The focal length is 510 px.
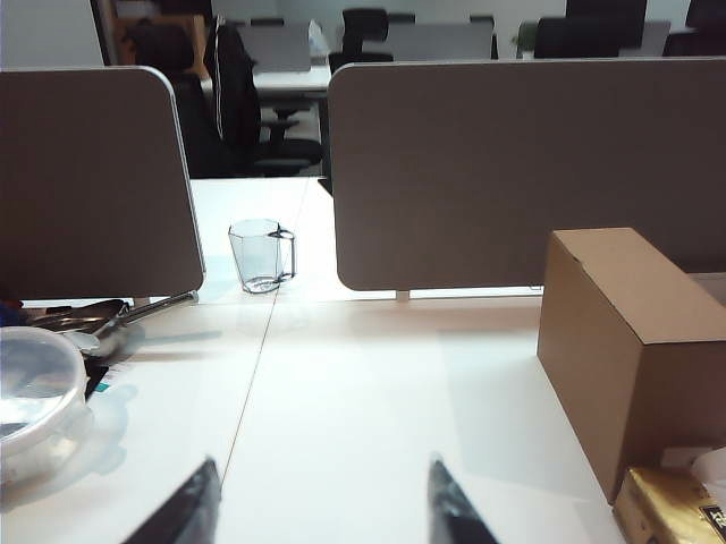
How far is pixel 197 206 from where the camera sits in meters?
1.23

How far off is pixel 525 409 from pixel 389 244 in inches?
11.80

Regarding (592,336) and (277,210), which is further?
(277,210)

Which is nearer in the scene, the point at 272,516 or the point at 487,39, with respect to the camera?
the point at 272,516

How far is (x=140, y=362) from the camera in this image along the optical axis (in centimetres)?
67.0

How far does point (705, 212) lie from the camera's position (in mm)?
736

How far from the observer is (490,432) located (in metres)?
0.55

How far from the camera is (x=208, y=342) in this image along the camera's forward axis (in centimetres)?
70.7

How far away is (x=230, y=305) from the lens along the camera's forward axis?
0.80 meters

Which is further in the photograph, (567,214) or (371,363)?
(567,214)

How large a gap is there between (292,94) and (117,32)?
98.4 centimetres

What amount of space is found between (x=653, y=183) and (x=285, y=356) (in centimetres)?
55.6

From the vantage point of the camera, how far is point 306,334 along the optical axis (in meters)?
0.72

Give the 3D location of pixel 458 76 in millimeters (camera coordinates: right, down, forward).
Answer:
(107, -245, 643)

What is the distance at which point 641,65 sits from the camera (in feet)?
2.10

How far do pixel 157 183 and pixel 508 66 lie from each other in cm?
47.9

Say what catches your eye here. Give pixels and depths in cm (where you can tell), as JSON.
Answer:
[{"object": "metal utensil", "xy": [102, 323], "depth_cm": 66.5}, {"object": "clear glass cup", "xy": [262, 255]}, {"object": "upright brown cardboard box", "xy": [626, 340], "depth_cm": 41.6}, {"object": "clear lidded container", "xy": [34, 397]}]

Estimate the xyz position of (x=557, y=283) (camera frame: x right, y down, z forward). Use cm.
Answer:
(20.6, 1.2, 57.6)
